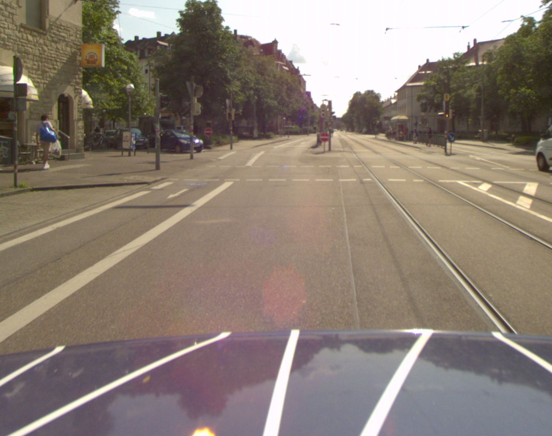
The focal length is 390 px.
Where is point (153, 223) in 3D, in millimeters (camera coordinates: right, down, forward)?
(-2239, 50, 7609)

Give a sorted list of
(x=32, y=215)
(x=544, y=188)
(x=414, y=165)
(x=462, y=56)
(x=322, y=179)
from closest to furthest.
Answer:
1. (x=32, y=215)
2. (x=544, y=188)
3. (x=322, y=179)
4. (x=414, y=165)
5. (x=462, y=56)

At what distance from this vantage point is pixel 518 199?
29.6 ft

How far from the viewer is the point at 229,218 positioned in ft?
25.3

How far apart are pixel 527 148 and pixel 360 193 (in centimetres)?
2886

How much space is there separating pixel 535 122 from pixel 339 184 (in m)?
65.8

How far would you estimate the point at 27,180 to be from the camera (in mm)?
11821

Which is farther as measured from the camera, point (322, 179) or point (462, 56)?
point (462, 56)

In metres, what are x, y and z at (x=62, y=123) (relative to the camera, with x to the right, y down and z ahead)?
(-9.16, -4.12, 16.97)

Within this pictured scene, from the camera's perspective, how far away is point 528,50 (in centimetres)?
2817

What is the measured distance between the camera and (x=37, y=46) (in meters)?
14.5

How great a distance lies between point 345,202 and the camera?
29.6ft

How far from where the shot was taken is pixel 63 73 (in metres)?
16.1

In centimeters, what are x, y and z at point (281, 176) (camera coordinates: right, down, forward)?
(25, -146, 1365)

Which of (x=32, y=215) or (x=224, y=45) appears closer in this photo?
(x=32, y=215)

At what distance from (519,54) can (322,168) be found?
23.3 m

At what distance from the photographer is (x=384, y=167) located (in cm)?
1616

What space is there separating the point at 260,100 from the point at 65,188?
4421 cm

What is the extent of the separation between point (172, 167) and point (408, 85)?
69419 millimetres

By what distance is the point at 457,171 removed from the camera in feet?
47.9

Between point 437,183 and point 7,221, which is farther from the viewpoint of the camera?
point 437,183

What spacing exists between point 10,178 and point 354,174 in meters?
10.8

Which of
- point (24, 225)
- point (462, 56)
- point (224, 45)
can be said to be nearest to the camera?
point (24, 225)
